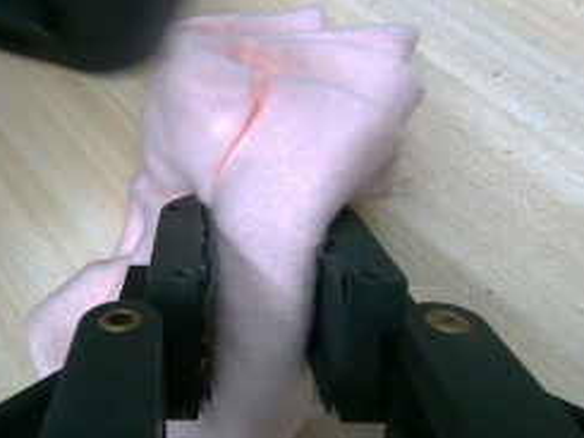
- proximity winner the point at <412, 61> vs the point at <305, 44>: point at <305, 44>
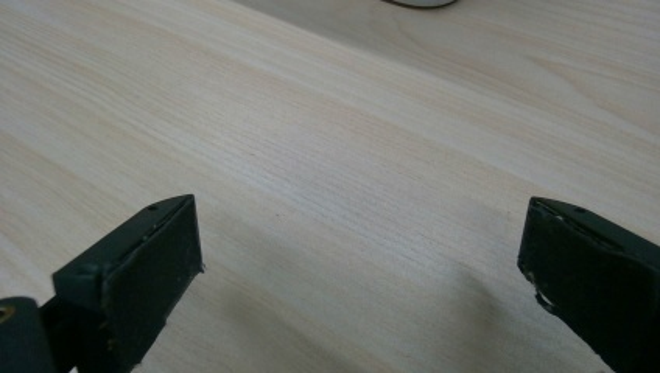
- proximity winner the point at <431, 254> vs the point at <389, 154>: point at <431, 254>
